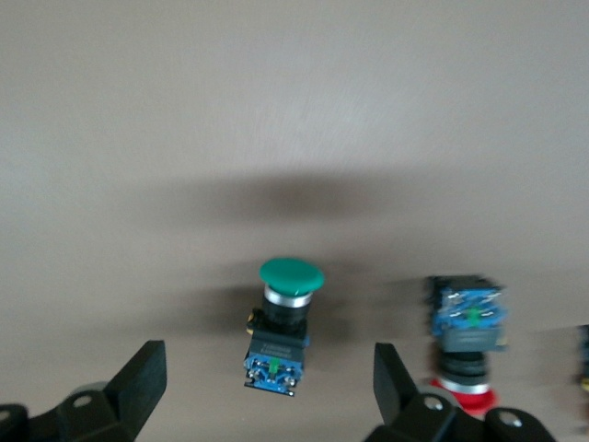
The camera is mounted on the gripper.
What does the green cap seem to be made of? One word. Plastic
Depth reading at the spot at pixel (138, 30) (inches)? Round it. It's about 8 inches away.
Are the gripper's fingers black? Yes, they're black.
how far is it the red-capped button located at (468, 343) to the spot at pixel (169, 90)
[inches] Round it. Approximately 9 inches.
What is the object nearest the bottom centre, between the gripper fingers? A green-capped push button
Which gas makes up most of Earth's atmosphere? Nitrogen
